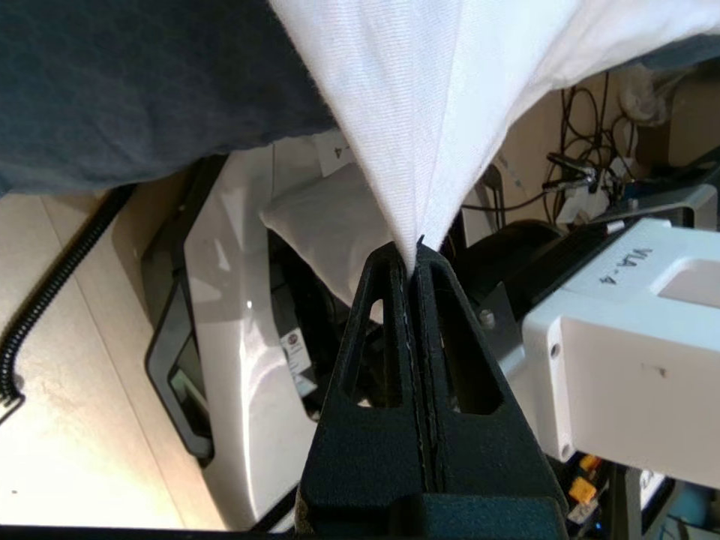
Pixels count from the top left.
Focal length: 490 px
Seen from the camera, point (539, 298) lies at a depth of 0.356 metres.
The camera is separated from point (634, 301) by 0.328 metres.
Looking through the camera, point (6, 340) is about 0.609 metres away.
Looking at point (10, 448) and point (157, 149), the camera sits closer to point (157, 149).
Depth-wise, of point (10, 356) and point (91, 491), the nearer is point (10, 356).
